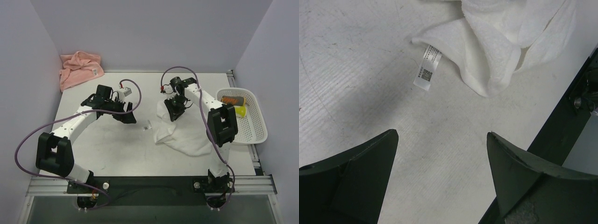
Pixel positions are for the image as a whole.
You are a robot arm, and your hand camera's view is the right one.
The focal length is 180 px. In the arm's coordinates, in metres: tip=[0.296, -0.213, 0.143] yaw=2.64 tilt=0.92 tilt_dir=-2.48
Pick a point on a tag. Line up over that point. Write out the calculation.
Tag: at (427, 67)
Where the gripper would land: (403, 120)
Error right in the picture ≈ 0.036 m
Error up in the picture ≈ 0.078 m
Picture right, in the arm's axes = (cos(yaw), sin(yaw)) = (cos(2.64), sin(2.64)) = (-0.877, 0.481)
Picture up, in the arm's axes = (-sin(yaw), cos(yaw)) = (-0.481, -0.877)
Move = error right × picture right + error up × picture up = 0.036 × (-0.877, 0.481) + 0.078 × (-0.481, -0.877) = (-0.069, -0.051) m
Target = tip + move = (0.296, -0.213) + (-0.069, -0.051) = (0.227, -0.264) m
Distance to move = √((-0.069)² + (-0.051)²) = 0.086 m
Lined up already (within 0.02 m)? 0.086 ≥ 0.02, so no
